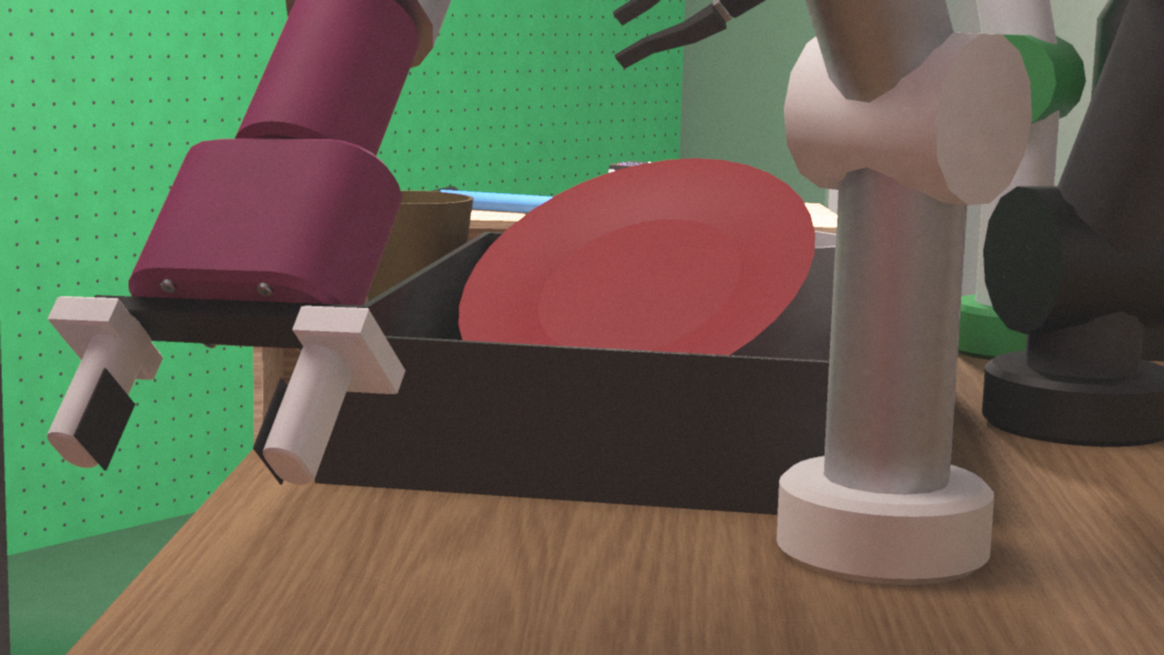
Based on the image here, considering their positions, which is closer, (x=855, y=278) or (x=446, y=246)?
(x=855, y=278)

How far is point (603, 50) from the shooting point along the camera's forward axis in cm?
491.3

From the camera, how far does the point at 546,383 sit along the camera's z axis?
879mm

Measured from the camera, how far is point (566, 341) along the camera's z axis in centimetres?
103.9

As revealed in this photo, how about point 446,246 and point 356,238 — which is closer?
point 356,238

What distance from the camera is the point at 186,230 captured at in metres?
0.573

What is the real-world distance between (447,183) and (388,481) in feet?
12.097

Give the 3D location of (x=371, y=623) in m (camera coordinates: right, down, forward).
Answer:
(-0.081, 0.114, 0.709)

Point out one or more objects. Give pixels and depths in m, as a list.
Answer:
- plate (647, 262): 1.073 m

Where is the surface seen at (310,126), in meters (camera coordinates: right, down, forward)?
(-0.087, -0.064, 0.588)

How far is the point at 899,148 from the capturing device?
745mm

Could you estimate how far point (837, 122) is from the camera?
764 mm

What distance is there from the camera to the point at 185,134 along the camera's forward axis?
3.951 m

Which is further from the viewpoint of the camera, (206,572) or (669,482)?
(669,482)

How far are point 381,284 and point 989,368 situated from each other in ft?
1.390

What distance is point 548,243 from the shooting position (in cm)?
110.7

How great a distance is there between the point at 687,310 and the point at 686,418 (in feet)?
0.544

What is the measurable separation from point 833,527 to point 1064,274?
30.1 cm
